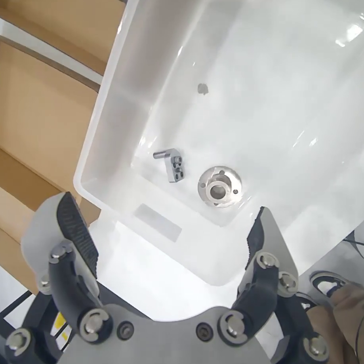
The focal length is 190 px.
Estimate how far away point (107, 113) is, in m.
0.189
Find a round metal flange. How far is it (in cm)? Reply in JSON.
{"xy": [220, 186], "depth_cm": 23.7}
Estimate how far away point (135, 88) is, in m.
0.201
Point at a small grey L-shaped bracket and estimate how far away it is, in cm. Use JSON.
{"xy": [174, 167], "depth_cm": 24.6}
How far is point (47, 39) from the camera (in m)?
0.230
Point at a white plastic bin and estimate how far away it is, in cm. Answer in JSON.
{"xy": [96, 147], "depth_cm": 21.2}
